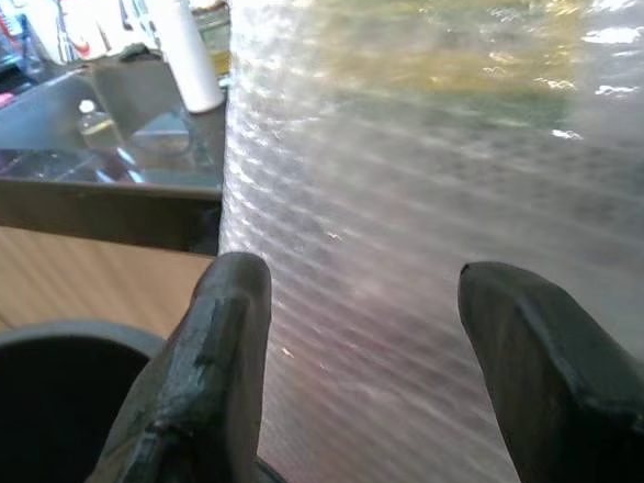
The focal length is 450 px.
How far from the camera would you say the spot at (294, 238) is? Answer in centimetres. Close to 14.7 centimetres.
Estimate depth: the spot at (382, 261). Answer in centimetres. Roughly 14.1 centimetres.
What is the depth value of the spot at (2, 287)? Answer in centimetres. I'd say 100.1 centimetres.
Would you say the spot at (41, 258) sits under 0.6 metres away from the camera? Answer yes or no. No
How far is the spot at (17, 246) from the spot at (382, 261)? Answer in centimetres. I get 100.0 centimetres.
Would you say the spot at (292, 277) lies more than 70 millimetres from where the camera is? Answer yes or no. Yes
